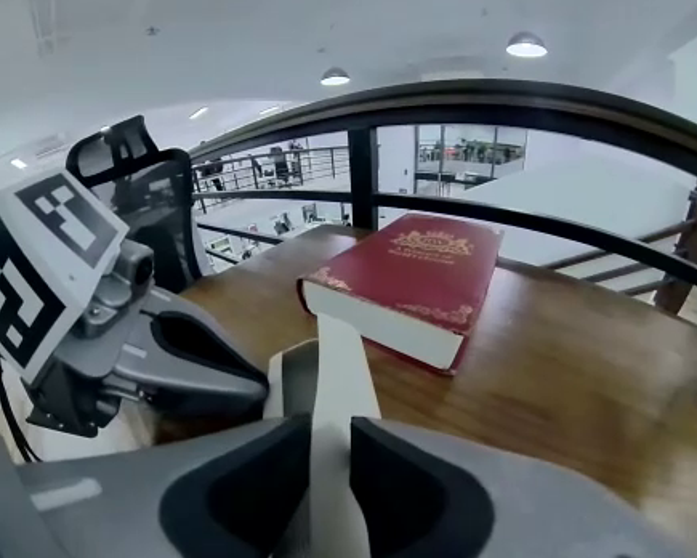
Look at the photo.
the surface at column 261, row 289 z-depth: 13.2in
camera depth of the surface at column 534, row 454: 4.8in
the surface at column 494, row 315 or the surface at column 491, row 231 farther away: The surface at column 491, row 231
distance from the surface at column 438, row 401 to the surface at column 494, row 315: 5.3in
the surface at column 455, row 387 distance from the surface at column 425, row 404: 1.2in
